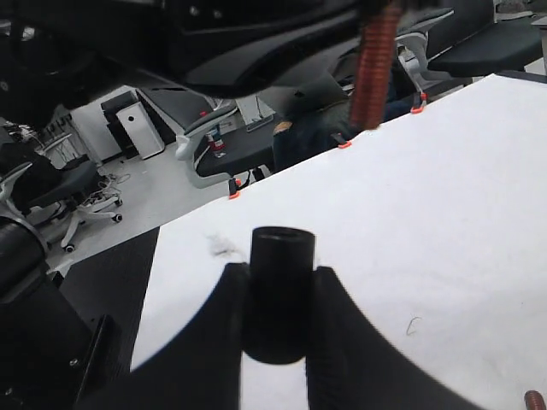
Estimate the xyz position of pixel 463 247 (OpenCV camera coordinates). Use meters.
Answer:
(0.159, 0.052, 0.363)

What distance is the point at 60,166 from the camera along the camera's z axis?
3578 mm

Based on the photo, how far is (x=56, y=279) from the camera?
670mm

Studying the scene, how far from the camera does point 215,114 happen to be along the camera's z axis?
6.245 feet

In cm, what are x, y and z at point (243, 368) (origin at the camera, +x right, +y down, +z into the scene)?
(-0.6, 3.0, 7.0)

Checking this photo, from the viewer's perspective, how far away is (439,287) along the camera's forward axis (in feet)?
1.098

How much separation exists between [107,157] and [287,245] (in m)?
4.770

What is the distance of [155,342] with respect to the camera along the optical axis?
1.398 ft

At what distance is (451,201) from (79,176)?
3.155 m

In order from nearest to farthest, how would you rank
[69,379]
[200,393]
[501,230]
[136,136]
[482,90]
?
[200,393]
[501,230]
[69,379]
[482,90]
[136,136]

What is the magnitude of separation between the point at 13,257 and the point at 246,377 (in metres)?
0.416

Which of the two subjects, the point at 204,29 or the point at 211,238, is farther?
the point at 211,238

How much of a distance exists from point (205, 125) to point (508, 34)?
131.2 centimetres

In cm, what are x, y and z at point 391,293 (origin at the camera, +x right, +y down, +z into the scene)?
(9.3, 8.9, 35.0)

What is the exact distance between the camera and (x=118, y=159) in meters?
4.541

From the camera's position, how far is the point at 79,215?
319.5 centimetres

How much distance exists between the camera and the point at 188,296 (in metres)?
0.474

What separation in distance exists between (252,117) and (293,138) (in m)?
0.664

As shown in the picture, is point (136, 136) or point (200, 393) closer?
point (200, 393)

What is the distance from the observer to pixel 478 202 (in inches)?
15.99

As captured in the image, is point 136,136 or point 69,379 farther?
point 136,136

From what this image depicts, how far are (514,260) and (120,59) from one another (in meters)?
0.317

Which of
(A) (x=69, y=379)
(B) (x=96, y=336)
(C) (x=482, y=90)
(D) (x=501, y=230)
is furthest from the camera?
(C) (x=482, y=90)
